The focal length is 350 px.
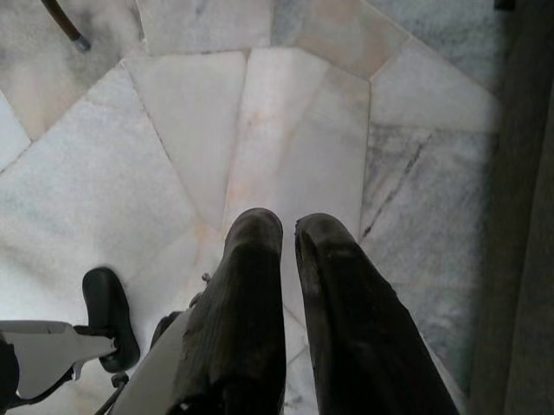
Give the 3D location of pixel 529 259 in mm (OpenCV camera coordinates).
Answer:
(339, 78, 465)

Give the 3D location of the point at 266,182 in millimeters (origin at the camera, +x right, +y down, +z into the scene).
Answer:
(-21, -36, 653)

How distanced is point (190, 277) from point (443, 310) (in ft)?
1.595

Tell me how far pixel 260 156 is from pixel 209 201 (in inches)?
5.07

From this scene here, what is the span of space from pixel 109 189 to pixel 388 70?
57.7 cm

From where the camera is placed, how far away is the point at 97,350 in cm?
54.6

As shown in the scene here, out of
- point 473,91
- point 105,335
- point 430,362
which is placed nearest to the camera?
point 430,362

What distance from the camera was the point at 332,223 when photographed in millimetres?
89

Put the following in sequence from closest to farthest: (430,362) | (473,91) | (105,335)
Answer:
1. (430,362)
2. (105,335)
3. (473,91)

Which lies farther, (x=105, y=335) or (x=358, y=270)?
(x=105, y=335)

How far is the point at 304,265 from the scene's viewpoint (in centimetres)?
8.3

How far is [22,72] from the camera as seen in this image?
2.150 ft

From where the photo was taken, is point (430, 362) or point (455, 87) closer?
point (430, 362)

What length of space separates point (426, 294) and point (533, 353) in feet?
0.695

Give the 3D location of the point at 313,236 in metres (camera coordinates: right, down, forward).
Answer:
(0.009, 0.008, 0.081)

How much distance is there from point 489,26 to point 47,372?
90.3 centimetres

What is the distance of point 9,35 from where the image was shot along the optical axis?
65.5 centimetres

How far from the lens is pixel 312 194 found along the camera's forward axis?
653mm

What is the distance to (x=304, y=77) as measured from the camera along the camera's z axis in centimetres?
65.0

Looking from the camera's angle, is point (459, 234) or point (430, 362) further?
point (459, 234)

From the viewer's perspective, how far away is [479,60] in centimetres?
66.1

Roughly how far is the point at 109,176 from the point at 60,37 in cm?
28.0

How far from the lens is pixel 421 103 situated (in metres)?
0.664
